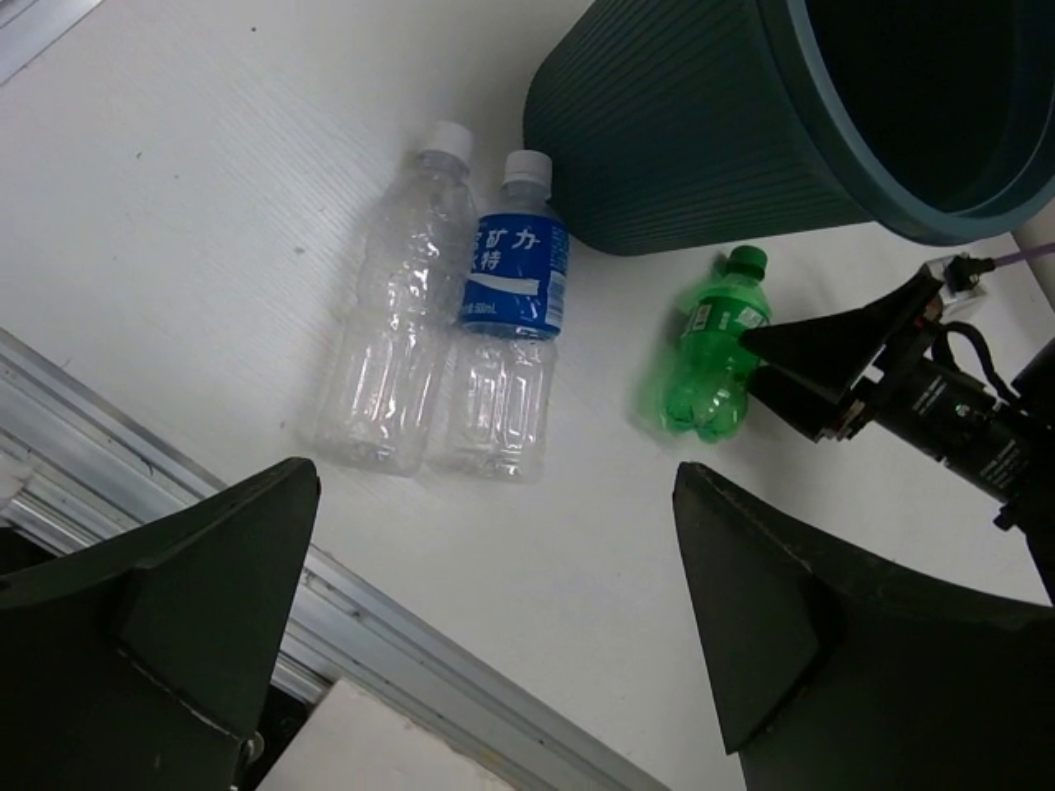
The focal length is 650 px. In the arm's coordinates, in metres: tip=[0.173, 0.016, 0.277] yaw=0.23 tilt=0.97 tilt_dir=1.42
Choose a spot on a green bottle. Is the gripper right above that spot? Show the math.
Green bottle: at (704, 399)
Spot straight below the gripper: (294, 423)
Error right in the image: about 0.273 m
Error up in the image: about 0.015 m
Image right, in the arm's axes = (cos(yaw), sin(yaw)) = (cos(0.23), sin(0.23)) = (0.974, 0.228)
Image up, in the arm's axes = (-sin(yaw), cos(yaw)) = (-0.228, 0.974)
Move = error right * image right + error up * image up = 0.273 * (0.974, 0.228) + 0.015 * (-0.228, 0.974) = (0.262, 0.077) m
Goal = tip + move = (0.173, 0.016) + (0.262, 0.077) = (0.435, 0.093) m
Length of the move = sqrt(0.262^2 + 0.077^2) = 0.273 m
Lined up (within 0.02 m)? 0.273 >= 0.02, so no
